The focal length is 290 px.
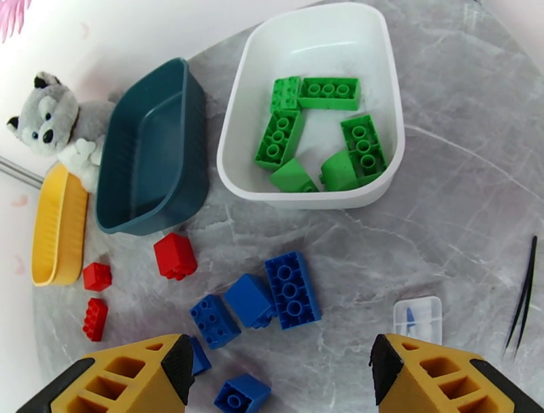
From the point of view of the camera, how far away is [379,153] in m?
0.247

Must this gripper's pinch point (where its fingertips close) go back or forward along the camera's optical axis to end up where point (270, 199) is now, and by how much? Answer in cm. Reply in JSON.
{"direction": "forward", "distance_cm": 13.0}

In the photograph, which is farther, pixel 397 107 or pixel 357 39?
pixel 357 39

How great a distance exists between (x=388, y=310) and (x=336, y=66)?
0.276 metres

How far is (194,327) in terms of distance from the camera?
28.6 centimetres

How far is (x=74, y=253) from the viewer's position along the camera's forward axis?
1.269ft

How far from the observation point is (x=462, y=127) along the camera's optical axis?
0.777 ft

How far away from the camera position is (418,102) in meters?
0.263

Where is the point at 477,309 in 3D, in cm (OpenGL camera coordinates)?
(17.1, -8.7, -18.8)

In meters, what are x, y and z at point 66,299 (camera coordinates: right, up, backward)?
(-0.408, -0.176, -0.408)

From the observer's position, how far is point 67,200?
1.282 feet

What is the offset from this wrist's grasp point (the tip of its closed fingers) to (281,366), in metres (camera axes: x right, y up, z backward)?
(0.000, -0.099, -0.150)

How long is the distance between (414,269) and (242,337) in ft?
0.573

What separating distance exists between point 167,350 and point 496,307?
0.820 feet

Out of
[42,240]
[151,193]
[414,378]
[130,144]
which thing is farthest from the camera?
[42,240]

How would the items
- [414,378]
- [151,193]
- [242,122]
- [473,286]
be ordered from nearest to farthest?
[414,378], [473,286], [242,122], [151,193]

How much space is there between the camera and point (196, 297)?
0.297 metres

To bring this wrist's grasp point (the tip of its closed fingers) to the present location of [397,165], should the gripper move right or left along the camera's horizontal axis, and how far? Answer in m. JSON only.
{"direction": "right", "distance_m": 0.082}

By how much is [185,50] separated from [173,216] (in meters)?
0.322

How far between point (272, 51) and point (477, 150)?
267mm

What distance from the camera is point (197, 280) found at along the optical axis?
302 mm

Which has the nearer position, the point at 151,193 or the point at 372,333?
the point at 372,333

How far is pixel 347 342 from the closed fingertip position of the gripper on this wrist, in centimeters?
16.2

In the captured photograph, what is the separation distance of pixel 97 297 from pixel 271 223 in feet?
1.038

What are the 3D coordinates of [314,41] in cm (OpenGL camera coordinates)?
(4.6, 21.5, -32.1)

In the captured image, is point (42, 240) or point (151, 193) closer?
point (151, 193)

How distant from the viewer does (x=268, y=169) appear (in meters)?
0.295
